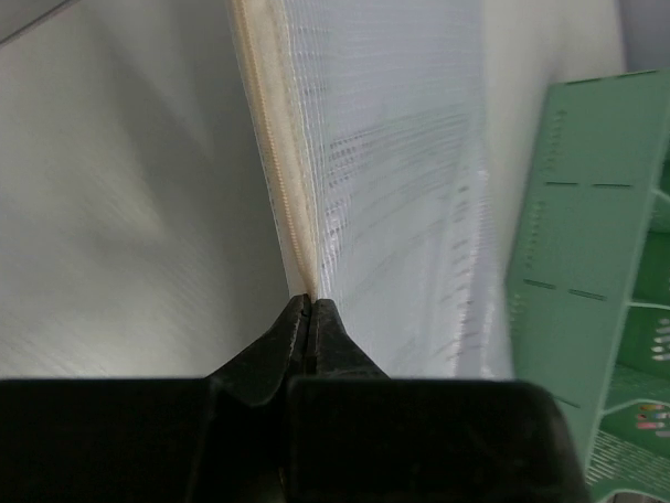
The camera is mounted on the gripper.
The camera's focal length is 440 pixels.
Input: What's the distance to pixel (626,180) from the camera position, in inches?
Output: That's 11.9 inches.
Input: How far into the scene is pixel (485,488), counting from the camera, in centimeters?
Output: It's 2.9 centimeters away.
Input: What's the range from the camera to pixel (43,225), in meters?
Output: Pixel (43,225) sits about 0.155 meters away.
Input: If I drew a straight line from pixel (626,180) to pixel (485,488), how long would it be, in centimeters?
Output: About 34.0 centimeters.
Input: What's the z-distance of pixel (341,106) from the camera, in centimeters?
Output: 21.7 centimeters from the camera.
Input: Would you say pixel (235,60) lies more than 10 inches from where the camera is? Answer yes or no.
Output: no
